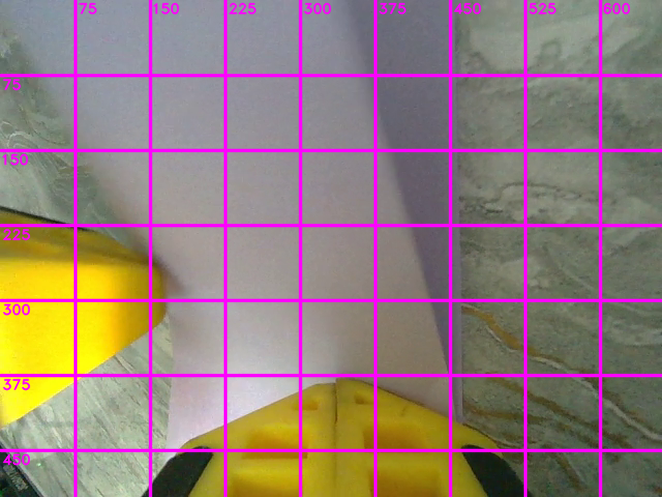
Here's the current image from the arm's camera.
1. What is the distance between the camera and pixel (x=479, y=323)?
7.1 centimeters
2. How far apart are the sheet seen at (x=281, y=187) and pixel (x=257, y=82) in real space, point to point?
2.3 centimeters
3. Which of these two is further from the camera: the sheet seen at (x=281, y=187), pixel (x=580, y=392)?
The sheet seen at (x=281, y=187)
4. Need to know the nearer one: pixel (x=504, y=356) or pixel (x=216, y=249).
Pixel (x=504, y=356)
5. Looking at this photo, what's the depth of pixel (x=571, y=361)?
6.3 centimeters
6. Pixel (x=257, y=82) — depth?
8.6 centimeters
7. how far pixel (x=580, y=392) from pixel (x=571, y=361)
0.5 centimeters
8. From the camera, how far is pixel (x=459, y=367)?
7.5 centimeters
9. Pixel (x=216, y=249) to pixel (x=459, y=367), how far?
6.8 centimeters
